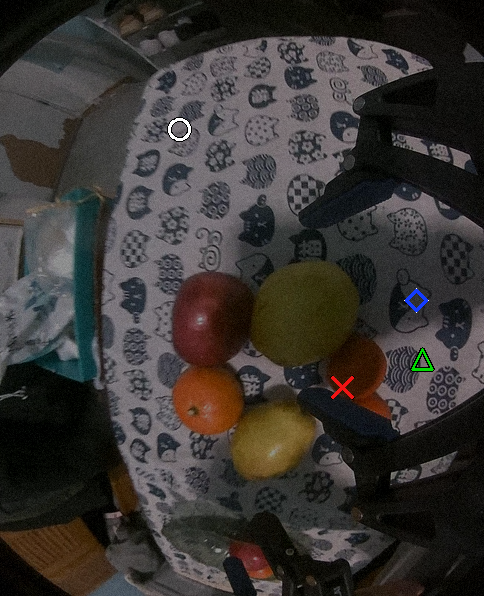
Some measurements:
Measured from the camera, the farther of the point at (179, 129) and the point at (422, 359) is the point at (179, 129).
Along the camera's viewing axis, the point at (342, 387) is one hundred forty-five millimetres out.
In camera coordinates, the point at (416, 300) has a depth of one hundred forty-two millimetres.
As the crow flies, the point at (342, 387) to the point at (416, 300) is ninety-one millimetres.
